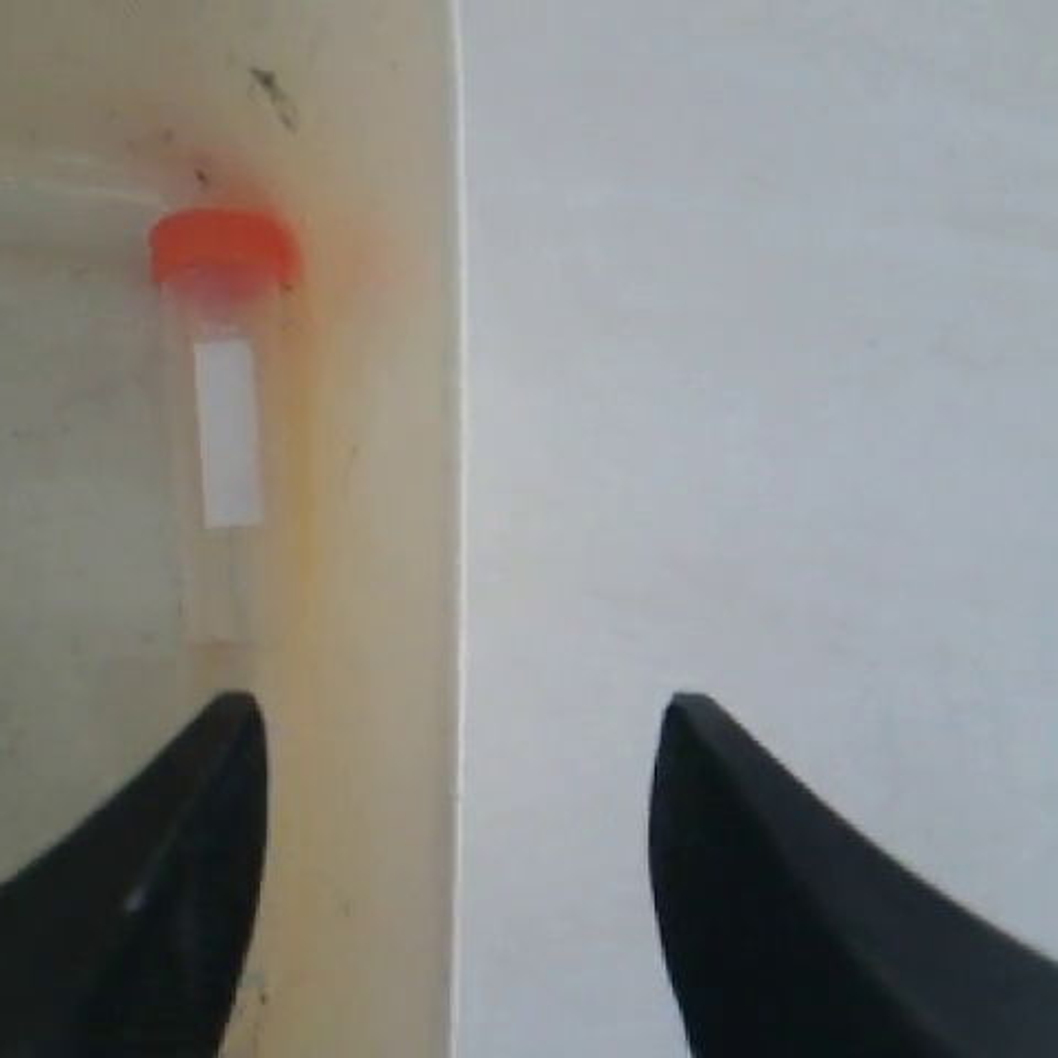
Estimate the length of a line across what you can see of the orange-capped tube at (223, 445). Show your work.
True size ≈ 11.3 cm
Opposite edges: (223, 210), (223, 644)
Size in the image = 644 - 210 = 434 px
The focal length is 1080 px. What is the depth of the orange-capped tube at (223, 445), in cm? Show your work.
Distance = focal length * true size / size in the image = 1080 * 11.3 / 434 = 28.1 cm
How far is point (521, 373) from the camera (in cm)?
31.4
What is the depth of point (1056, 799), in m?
0.32
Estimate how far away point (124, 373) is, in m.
0.29
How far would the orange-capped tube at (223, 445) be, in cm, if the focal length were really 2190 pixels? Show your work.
Distance = focal length * true size / size in the image = 2190 * 11.3 / 434 = 57.0 cm
